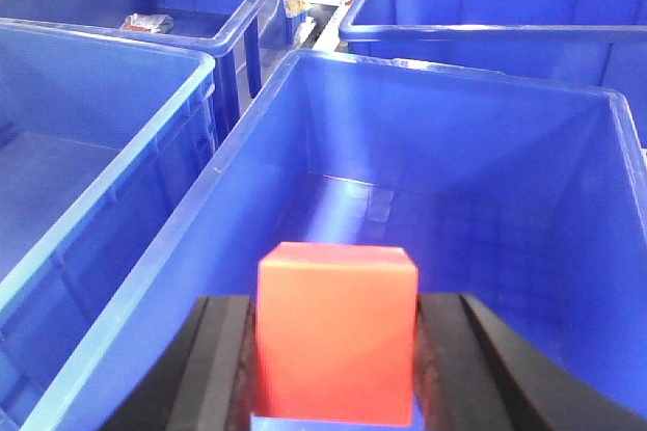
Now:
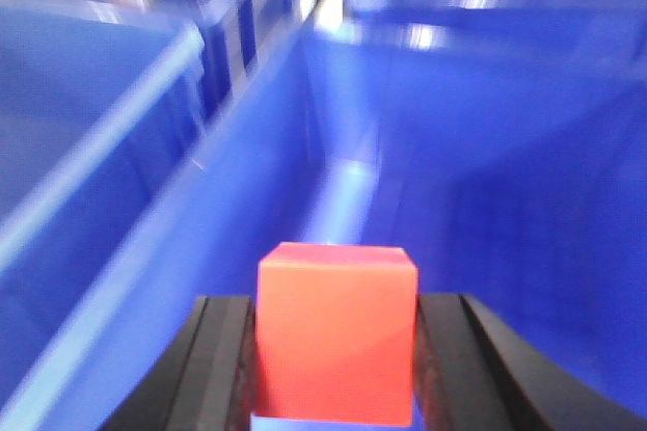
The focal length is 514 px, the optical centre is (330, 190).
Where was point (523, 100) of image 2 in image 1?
[498, 118]
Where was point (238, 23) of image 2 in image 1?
[245, 51]
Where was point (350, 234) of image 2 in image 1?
[346, 239]
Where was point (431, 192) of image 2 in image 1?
[419, 202]
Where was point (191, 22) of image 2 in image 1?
[206, 52]
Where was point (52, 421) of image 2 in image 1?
[98, 373]
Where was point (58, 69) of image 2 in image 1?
[86, 92]
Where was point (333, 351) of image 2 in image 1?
moved
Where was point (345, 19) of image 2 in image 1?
[340, 48]
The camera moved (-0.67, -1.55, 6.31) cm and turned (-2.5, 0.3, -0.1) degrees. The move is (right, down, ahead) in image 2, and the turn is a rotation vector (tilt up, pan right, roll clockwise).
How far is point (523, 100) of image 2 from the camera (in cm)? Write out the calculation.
Same point in image 1: (498, 118)
Lens distortion: small
Corrected for the turn = (498, 118) rotated by (2.5, -0.3, 0.1) degrees = (496, 95)
Parallax in x = 496 - 523 = -27 px
Pixels from centre = 496 - 330 = 166 px
Depth = (focal length * move right - pixels from centre * move ahead) / parallax = (514 * (-0.67) - 166 * 6.31) / (-27) = (-344.38 - 1047.46) / (-27) = -1391.84 / (-27) = 51.5 cm
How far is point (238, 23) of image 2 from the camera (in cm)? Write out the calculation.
Same point in image 1: (245, 51)
Lens distortion: small
Corrected for the turn = (245, 51) rotated by (2.5, -0.3, 0.1) degrees = (241, 26)
Parallax in x = 241 - 238 = 3 px, too small to triangulate
Depth ~ 61.2 cm
